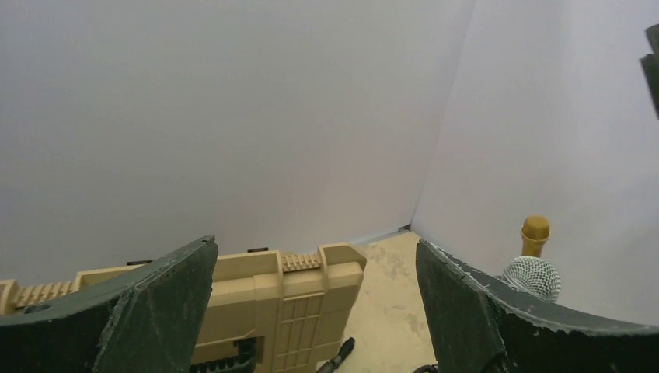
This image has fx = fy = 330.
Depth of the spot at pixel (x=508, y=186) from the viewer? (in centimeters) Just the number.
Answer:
91.9
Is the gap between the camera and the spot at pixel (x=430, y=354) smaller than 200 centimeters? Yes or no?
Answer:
yes
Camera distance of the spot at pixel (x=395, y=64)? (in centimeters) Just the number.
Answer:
86.9
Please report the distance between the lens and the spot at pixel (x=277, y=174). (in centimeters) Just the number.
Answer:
84.3
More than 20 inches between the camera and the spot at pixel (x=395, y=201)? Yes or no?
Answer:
yes
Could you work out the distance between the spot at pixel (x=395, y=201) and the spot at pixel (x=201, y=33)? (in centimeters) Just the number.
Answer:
77.9
